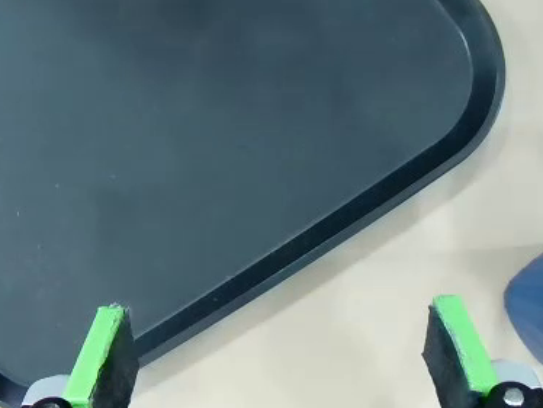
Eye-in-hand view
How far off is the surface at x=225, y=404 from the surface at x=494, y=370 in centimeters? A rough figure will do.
Estimated: 18 centimetres.
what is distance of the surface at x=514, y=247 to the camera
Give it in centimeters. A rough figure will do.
Maybe 24 centimetres.
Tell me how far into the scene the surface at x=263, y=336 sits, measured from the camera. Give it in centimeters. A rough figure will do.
I'd estimate 25 centimetres.
